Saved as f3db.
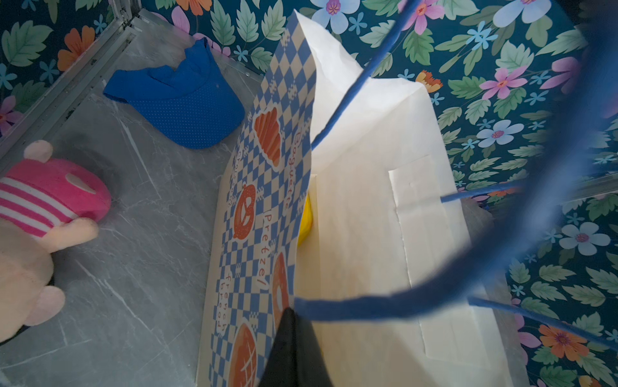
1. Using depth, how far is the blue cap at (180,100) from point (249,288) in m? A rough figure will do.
In the real scene, the blue cap at (180,100) and point (249,288) are separated by 0.33 m, point to point.
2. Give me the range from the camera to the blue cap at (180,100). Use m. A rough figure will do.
The blue cap at (180,100) lies at roughly 0.36 m from the camera.
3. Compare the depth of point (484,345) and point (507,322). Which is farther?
Between point (507,322) and point (484,345), the one that lies farther from the camera is point (507,322).
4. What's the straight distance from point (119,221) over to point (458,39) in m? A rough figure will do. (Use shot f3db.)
Going straight from point (119,221) to point (458,39) covers 0.62 m.
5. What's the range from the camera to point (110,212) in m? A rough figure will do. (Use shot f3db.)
The distance from the camera to point (110,212) comes out to 0.29 m.
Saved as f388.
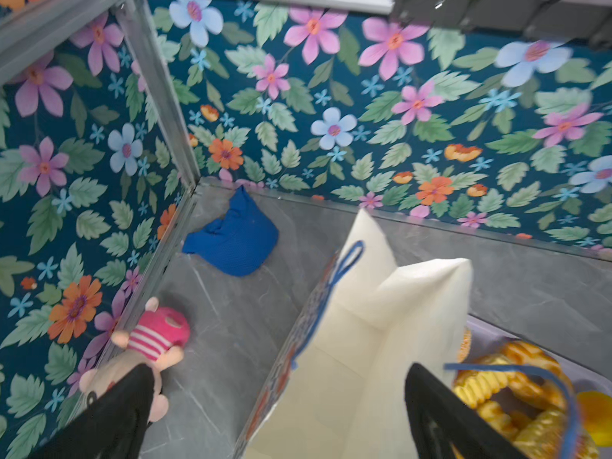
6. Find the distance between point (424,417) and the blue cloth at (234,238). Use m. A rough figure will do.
Measured in 3D, the distance from point (424,417) to the blue cloth at (234,238) is 0.49 m.
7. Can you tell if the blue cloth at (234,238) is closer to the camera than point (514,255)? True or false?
true
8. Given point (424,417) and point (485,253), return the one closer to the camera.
Point (424,417) and point (485,253) differ in depth, and the closer of them is point (424,417).
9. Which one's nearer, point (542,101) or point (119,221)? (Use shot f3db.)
Comparing point (542,101) and point (119,221), the smaller distance from the camera belongs to point (119,221).
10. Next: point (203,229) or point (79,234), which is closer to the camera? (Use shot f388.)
Of point (203,229) and point (79,234), the camera is closer to point (79,234).
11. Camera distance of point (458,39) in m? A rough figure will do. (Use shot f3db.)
By my estimate, point (458,39) is 0.39 m from the camera.
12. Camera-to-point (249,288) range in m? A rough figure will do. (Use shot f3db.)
Looking through the camera, point (249,288) is about 0.15 m away.
